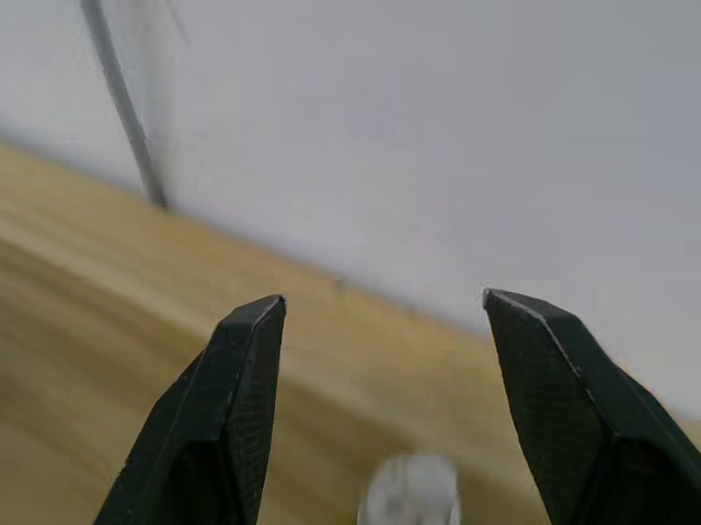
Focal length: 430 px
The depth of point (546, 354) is 70 mm.
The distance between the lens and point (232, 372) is 67 mm.
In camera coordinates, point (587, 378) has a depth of 63 mm.
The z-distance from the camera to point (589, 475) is 63 mm.
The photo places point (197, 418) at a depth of 60 mm.
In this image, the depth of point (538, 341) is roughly 72 mm.
